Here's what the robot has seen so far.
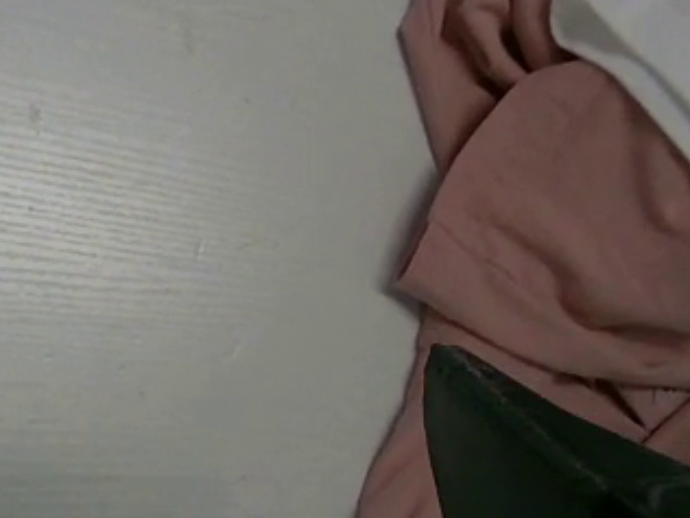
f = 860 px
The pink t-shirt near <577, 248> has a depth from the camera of 34 cm.
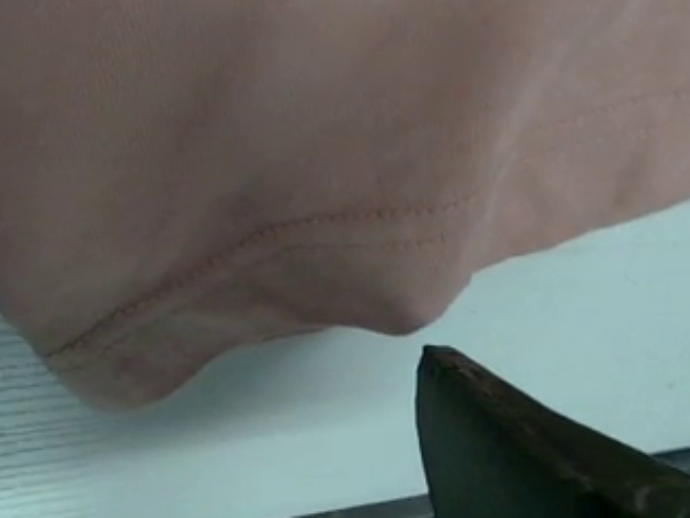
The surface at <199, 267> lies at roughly 15 cm from the camera.
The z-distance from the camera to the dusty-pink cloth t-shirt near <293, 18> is 12 cm.
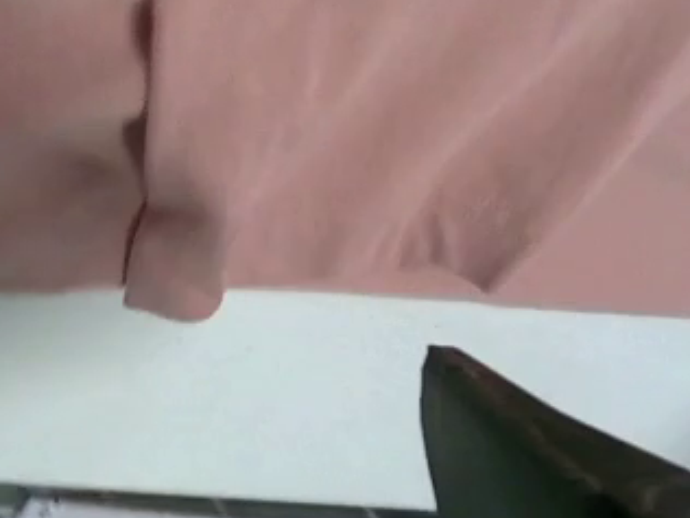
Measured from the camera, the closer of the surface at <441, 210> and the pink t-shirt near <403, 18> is the pink t-shirt near <403, 18>.
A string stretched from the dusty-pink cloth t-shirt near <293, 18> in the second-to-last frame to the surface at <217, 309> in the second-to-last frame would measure 6 cm.
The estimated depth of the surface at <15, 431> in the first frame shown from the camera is 26 cm.
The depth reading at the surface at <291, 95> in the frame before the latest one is 13 cm.
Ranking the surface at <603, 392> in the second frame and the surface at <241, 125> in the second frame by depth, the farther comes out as the surface at <603, 392> in the second frame.
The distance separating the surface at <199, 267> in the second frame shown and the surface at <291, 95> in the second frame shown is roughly 4 cm.
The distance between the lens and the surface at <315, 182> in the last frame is 23 cm.
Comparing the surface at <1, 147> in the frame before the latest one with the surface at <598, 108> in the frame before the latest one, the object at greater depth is the surface at <598, 108> in the frame before the latest one.
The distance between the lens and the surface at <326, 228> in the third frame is 25 cm.
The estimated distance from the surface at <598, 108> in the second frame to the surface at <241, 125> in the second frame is 7 cm.
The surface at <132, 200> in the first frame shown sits 29 cm from the camera.
